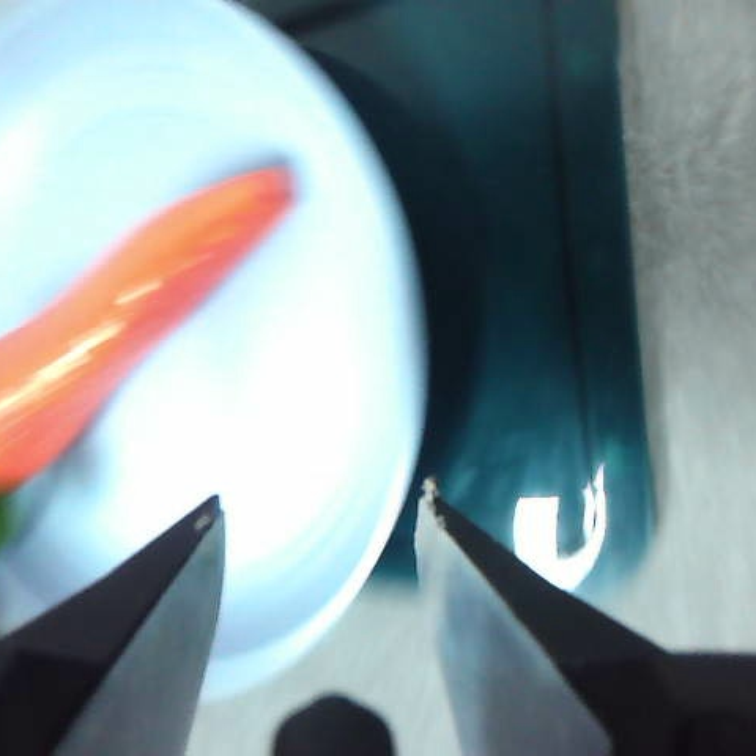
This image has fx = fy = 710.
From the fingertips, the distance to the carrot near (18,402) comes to 14 cm.
